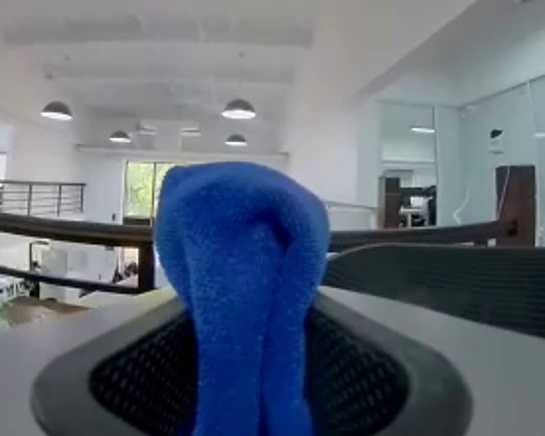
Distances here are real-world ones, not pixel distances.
The Euclidean distance from the point at (176, 277) to the point at (437, 231) measures 1315mm.
The estimated distance from the point at (143, 241) to the point at (190, 190) is 1035mm.
The point at (176, 277) sits 87mm from the camera.
